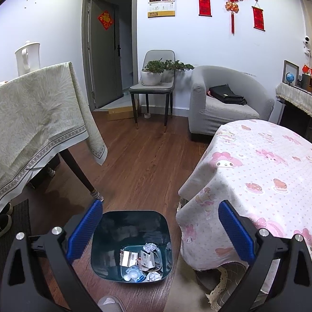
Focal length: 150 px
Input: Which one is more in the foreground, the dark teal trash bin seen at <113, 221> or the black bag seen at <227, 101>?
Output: Closer: the dark teal trash bin
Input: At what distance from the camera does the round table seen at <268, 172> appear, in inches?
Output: That's 8.1 inches.
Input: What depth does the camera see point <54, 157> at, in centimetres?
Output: It's 99.3 centimetres away.
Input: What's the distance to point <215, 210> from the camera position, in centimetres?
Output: It's about 21.5 centimetres away.
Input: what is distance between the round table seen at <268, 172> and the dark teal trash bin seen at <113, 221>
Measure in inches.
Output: That's roughly 18.2 inches.
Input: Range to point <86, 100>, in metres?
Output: 1.978 metres from the camera.
